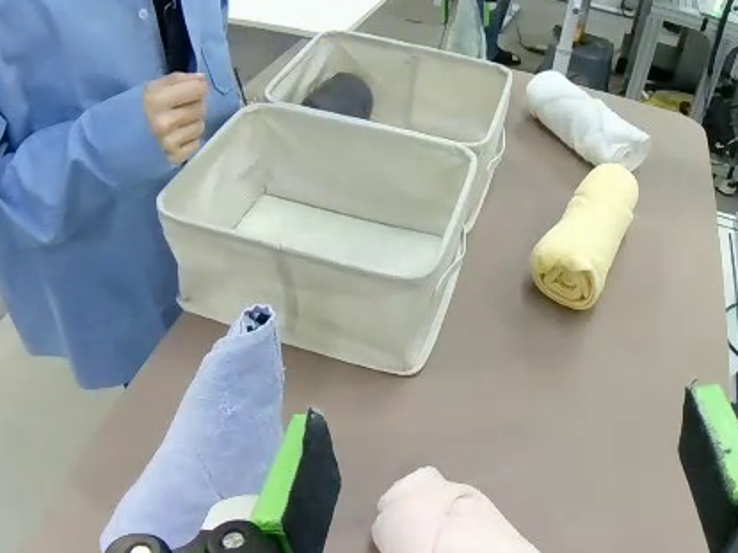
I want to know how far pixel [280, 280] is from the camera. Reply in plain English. Pixel [280, 280] sits 59.5 cm from the camera.
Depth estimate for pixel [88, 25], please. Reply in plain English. From where the picture was taken, pixel [88, 25] is about 56.4 cm away.
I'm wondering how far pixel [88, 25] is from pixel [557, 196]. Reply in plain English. distance from pixel [557, 196] to pixel [88, 25] is roughly 63.2 cm
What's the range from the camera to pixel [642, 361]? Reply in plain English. Pixel [642, 361] is at a depth of 66.0 cm.
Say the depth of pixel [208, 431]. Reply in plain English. From where the picture was taken, pixel [208, 431] is about 43.4 cm away.
